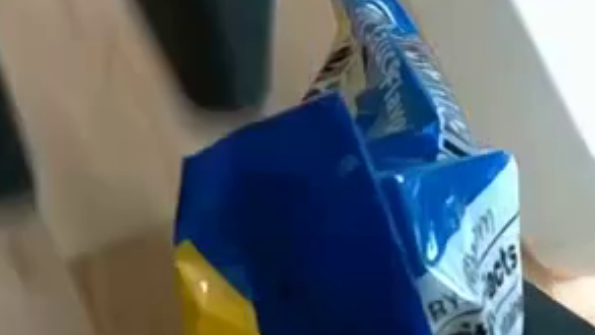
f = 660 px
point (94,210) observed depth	7.8 in
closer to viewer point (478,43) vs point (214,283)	point (214,283)
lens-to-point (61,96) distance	8.0 in
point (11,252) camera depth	7.4 in
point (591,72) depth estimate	10.7 in
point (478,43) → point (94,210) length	5.3 in
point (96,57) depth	8.3 in
